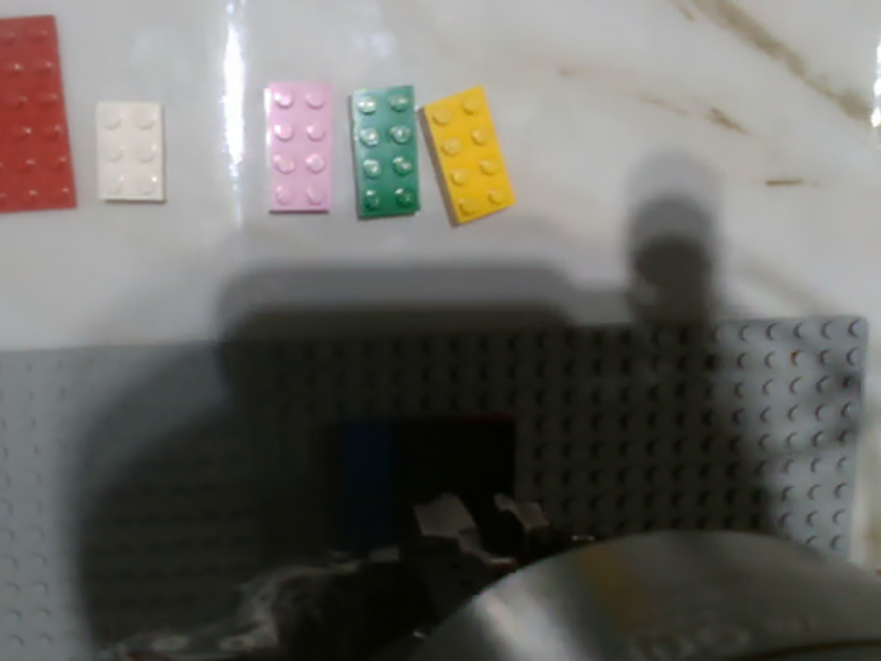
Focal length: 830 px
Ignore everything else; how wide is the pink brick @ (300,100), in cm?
1.6 cm

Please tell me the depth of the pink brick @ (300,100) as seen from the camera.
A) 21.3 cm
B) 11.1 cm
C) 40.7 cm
A)

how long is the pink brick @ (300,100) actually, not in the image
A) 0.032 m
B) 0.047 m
A)

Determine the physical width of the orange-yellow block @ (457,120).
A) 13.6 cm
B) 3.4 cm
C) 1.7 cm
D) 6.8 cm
C)

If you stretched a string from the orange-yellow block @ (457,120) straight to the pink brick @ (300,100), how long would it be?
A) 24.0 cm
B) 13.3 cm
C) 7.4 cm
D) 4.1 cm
D)

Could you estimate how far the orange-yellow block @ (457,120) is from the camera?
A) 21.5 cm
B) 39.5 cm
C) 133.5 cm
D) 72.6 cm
A)

